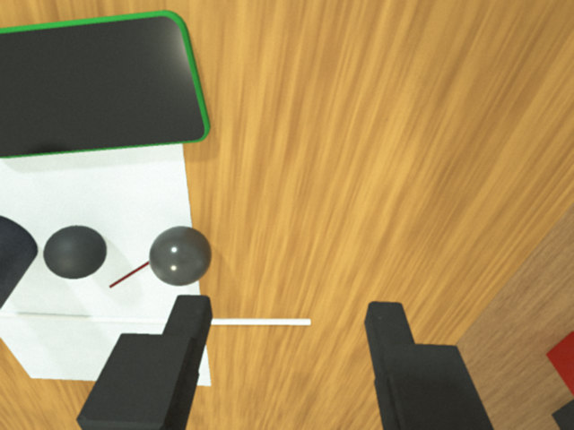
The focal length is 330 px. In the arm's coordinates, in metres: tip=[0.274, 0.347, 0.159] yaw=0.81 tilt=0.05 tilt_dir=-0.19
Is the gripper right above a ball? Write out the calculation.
Ball: pixel (179, 256)
Where the gripper would land: (289, 177)
Error right in the image ≈ -0.070 m
Error up in the image ≈ -0.038 m
Image right, in the arm's axes = (cos(yaw), sin(yaw)) = (cos(0.81), sin(0.81)) = (0.689, 0.724)
Image up, in the arm's axes = (-sin(yaw), cos(yaw)) = (-0.724, 0.689)
Move = error right · image right + error up · image up = -0.070 · (0.689, 0.724) + (-0.038) · (-0.724, 0.689) = (-0.021, -0.077) m
Target = tip + move = (0.274, 0.347) + (-0.021, -0.077) = (0.253, 0.270) m
Distance to move = √((-0.021)² + (-0.077)²) = 0.080 m
Lined up (within 0.02 m)? 0.080 ≥ 0.02, so no
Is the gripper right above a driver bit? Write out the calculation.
Driver bit: pixel (129, 274)
Where the gripper would land: (289, 177)
Error right in the image ≈ -0.130 m
Error up in the image ≈ -0.092 m
Image right, in the arm's axes = (cos(yaw), sin(yaw)) = (cos(0.81), sin(0.81)) = (0.689, 0.724)
Image up, in the arm's axes = (-sin(yaw), cos(yaw)) = (-0.724, 0.689)
Move = error right · image right + error up · image up = -0.130 · (0.689, 0.724) + (-0.092) · (-0.724, 0.689) = (-0.023, -0.158) m
Target = tip + move = (0.274, 0.347) + (-0.023, -0.158) = (0.251, 0.189) m
Distance to move = √((-0.023)² + (-0.158)²) = 0.160 m
Lined up (within 0.02 m)? 0.160 ≥ 0.02, so no
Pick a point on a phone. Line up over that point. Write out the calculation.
Phone: pixel (100, 85)
Where the gripper would land: (289, 177)
Error right in the image ≈ -0.103 m
Error up in the image ≈ 0.061 m
Image right, in the arm's axes = (cos(yaw), sin(yaw)) = (cos(0.81), sin(0.81)) = (0.689, 0.724)
Image up, in the arm's axes = (-sin(yaw), cos(yaw)) = (-0.724, 0.689)
Move = error right · image right + error up · image up = -0.103 · (0.689, 0.724) + 0.061 · (-0.724, 0.689) = (-0.115, -0.033) m
Target = tip + move = (0.274, 0.347) + (-0.115, -0.033) = (0.159, 0.314) m
Distance to move = √((-0.115)² + (-0.033)²) = 0.120 m
Lined up to begin with (within 0.02 m)? 0.120 ≥ 0.02, so no
